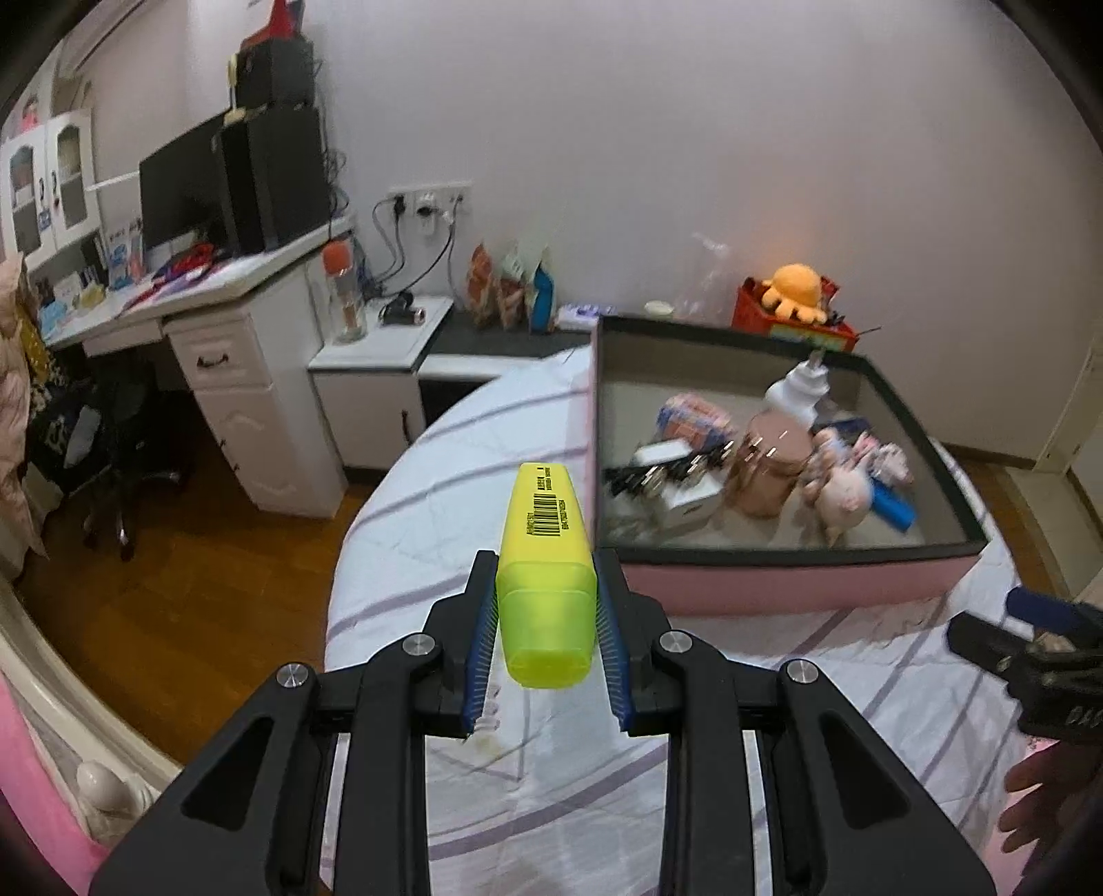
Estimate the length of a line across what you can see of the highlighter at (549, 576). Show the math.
Physical size ≈ 2.5 cm
Opposite edges: (496, 576), (595, 576)
Size in the image = 595 - 496 = 99 px
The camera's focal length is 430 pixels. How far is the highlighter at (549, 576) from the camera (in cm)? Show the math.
Depth = focal length * physical size / size in the image = 430 * 2.5 / 99 = 10.9 cm
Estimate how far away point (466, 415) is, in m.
0.331
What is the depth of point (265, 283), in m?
0.744
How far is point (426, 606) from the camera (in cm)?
20.6
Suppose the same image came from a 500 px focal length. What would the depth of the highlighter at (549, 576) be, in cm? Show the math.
Depth = focal length * physical size / size in the image = 500 * 2.5 / 99 = 12.6 cm
